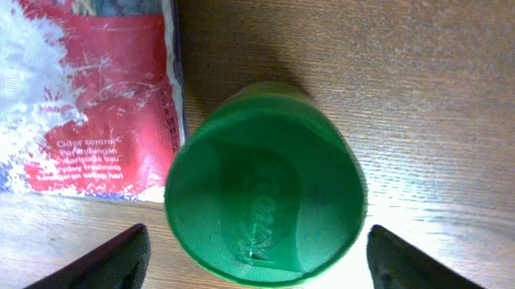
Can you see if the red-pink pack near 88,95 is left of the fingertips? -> yes
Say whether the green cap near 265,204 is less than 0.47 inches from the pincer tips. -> no
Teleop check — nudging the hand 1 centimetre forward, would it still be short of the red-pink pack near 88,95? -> yes
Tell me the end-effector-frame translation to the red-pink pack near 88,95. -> left 2.5 inches, up 1.8 inches and forward 1.1 inches
